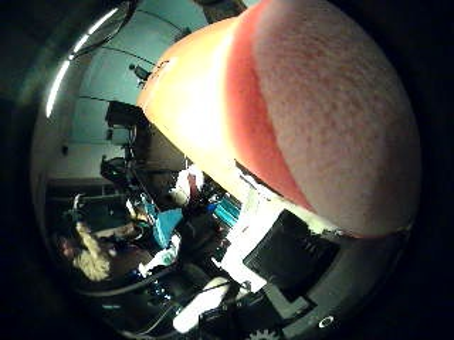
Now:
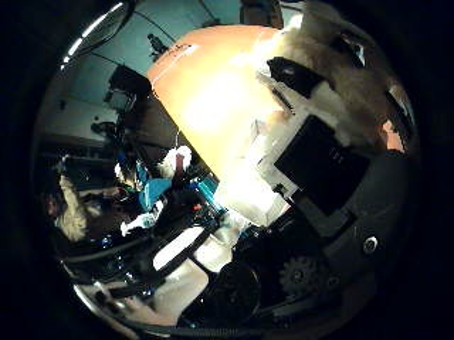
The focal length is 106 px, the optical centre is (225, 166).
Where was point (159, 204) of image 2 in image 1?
[175, 239]
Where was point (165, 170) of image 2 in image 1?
[178, 195]
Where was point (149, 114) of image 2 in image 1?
[152, 140]
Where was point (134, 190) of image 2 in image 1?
[148, 224]
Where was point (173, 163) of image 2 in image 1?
[186, 186]
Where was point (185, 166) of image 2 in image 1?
[199, 186]
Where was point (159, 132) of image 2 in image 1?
[167, 156]
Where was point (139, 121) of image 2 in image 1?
[146, 149]
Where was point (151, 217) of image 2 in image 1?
[169, 253]
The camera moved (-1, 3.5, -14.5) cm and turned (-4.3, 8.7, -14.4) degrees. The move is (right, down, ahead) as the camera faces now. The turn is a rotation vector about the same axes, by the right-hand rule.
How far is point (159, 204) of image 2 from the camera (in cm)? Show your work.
In image 1: (175, 239)
Lens distortion: too large to triangulate
Depth ≈ 57.9 cm
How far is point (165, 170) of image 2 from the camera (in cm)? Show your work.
In image 1: (178, 195)
Lens distortion: too large to triangulate
Depth ≈ 126.6 cm
